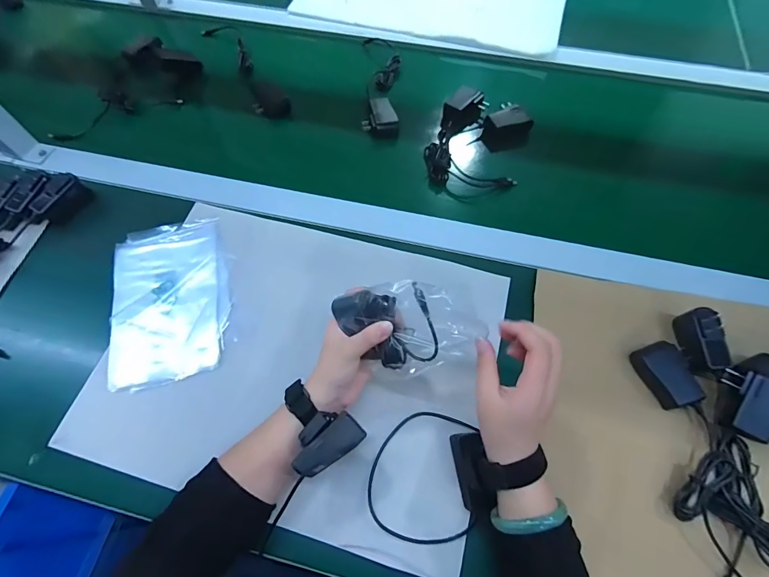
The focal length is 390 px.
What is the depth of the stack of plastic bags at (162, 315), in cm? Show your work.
Endpoints: (164, 225), (164, 383)
Physical size ≈ 21.2 cm
Size in the image = 383 - 225 = 158 px
Distance from the camera = focal length × physical size / size in the image = 390 × 21.2 / 158 = 52.3 cm
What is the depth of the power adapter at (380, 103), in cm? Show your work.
Endpoints: (392, 56), (391, 138)
Physical size ≈ 14.8 cm
Size in the image = √((392 - 391)² + (138 - 56)²) = 82 px
Distance from the camera = focal length × physical size / size in the image = 390 × 14.8 / 82 = 70.4 cm
